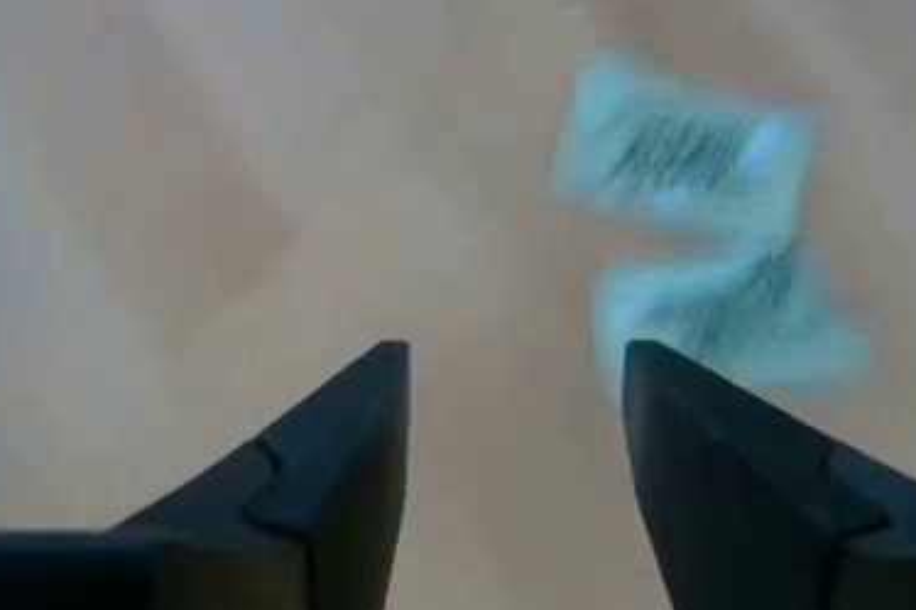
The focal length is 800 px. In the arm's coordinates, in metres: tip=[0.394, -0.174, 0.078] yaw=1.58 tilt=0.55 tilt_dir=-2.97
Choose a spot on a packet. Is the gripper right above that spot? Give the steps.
Packet: at (687, 158)
Where the gripper would land: (524, 396)
Gap right in the image ≈ 0.041 m
Gap up in the image ≈ 0.058 m
Image right, in the arm's axes = (cos(yaw), sin(yaw)) = (cos(1.58), sin(1.58)) = (-0.009, 1.000)
Image up, in the arm's axes = (-sin(yaw), cos(yaw)) = (-1.000, -0.009)
Move = gap right × image right + gap up × image up = 0.041 × (-0.009, 1.000) + 0.058 × (-1.000, -0.009) = (-0.058, 0.040) m
Goal = tip + move = (0.394, -0.174) + (-0.058, 0.040) = (0.336, -0.134) m
Distance to move = √((-0.058)² + 0.040²) = 0.070 m
Lined up (within 0.02 m)? 0.070 ≥ 0.02, so no
